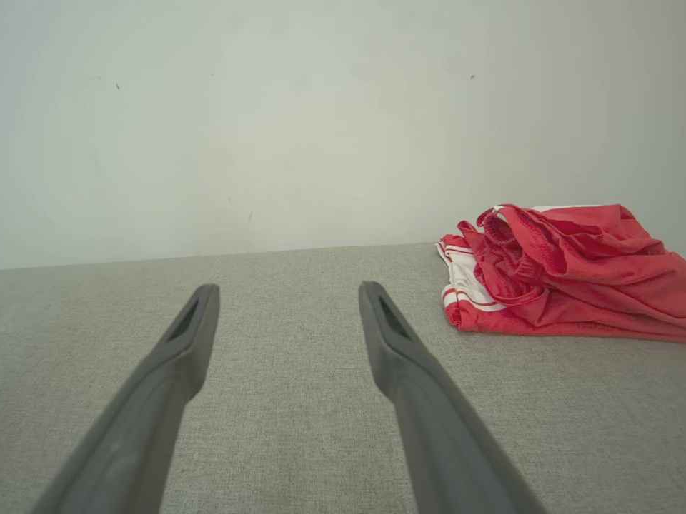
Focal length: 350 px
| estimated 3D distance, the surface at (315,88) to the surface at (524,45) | 32.4 centimetres |
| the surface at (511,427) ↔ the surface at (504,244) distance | 17.6 centimetres |
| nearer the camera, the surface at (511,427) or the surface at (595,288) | the surface at (511,427) |
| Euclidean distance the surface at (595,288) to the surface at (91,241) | 79.9 centimetres |
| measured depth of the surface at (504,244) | 34.7 centimetres |
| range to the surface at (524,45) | 58.3 centimetres |
